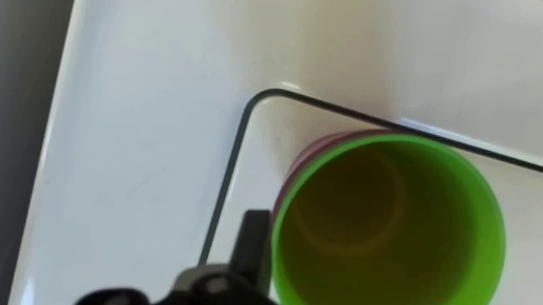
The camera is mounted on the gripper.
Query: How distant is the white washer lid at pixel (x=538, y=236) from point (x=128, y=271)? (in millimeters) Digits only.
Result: 214
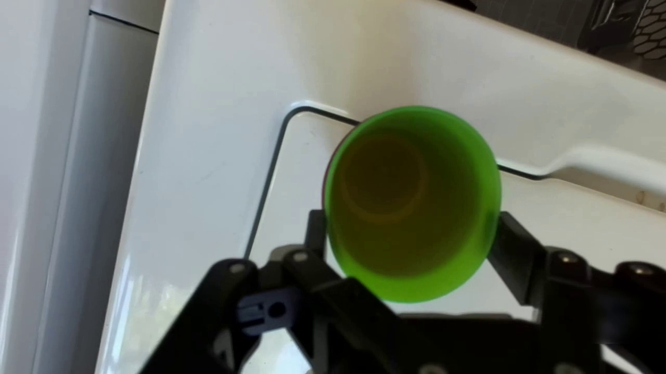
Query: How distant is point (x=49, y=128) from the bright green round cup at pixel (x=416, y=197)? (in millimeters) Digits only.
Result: 247
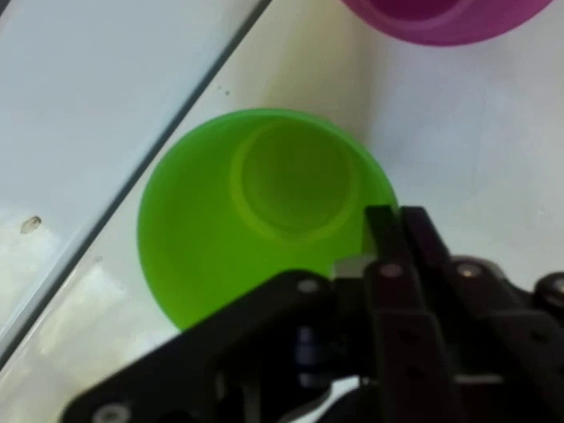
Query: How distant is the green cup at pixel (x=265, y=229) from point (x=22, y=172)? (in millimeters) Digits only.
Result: 115
